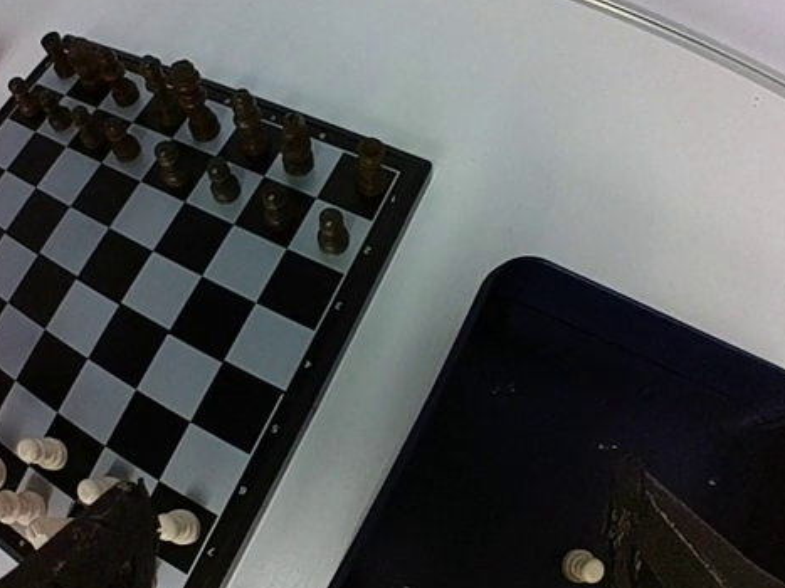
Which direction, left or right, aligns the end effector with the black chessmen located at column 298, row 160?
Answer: left
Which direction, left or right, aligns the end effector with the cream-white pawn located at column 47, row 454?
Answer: left
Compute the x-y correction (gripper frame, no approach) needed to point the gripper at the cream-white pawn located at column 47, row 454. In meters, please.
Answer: 0.154 meters left, then 0.108 meters down
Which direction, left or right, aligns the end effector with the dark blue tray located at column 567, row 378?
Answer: right
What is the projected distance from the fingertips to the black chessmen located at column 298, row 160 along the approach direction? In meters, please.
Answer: ~0.215 meters
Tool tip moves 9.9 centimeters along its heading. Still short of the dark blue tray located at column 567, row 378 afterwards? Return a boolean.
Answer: true
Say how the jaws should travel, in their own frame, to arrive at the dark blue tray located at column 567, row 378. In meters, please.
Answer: 0.094 meters right, then 0.099 meters down, then 0.144 meters forward
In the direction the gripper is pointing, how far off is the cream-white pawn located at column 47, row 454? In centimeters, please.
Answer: ~9.5 centimeters
